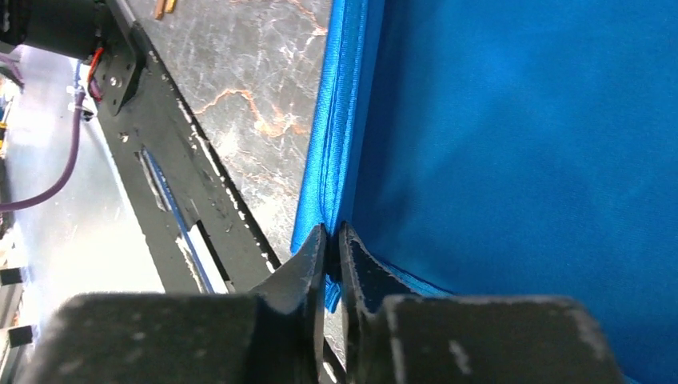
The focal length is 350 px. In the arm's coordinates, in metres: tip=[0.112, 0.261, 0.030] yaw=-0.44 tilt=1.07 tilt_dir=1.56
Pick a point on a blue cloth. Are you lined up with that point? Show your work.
Blue cloth: pixel (502, 188)
Where the gripper would land if lowered straight down: (362, 229)
Offset right in the image ≈ 0.062 m
Offset up in the image ≈ 0.018 m
Image right, in the arm's axes = (cos(yaw), sin(yaw)) = (cos(-0.44), sin(-0.44)) = (0.905, -0.426)
Image up, in the arm's axes = (-sin(yaw), cos(yaw)) = (0.426, 0.905)
Move = offset right · image right + offset up · image up = 0.062 · (0.905, -0.426) + 0.018 · (0.426, 0.905) = (0.064, -0.010) m
Target = tip + move = (0.112, 0.261) + (0.064, -0.010) = (0.176, 0.251) m
Distance to move = √(0.064² + (-0.010)²) = 0.065 m
Lined up (within 0.02 m)? 0.065 ≥ 0.02, so no
